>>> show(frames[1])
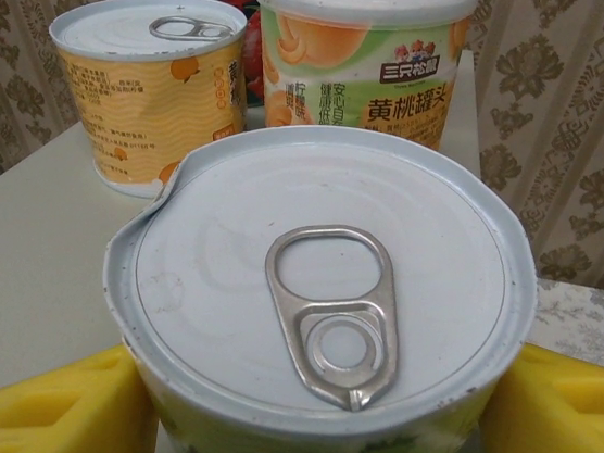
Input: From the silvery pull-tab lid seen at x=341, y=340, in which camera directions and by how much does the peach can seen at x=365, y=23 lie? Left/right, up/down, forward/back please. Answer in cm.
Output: right by 1.1; up by 7.0; forward by 6.1
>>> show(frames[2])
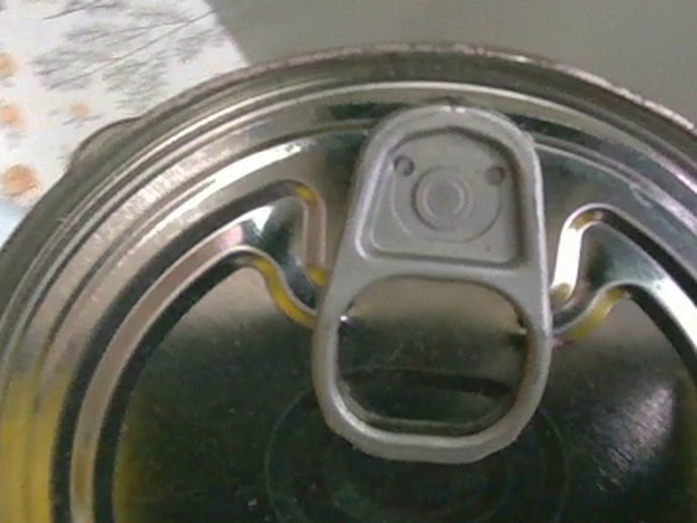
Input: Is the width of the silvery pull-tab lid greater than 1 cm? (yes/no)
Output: Yes.
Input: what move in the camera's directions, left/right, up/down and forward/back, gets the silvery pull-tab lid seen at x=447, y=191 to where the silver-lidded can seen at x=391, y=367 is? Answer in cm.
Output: left by 0.5; down by 1.7; back by 0.0
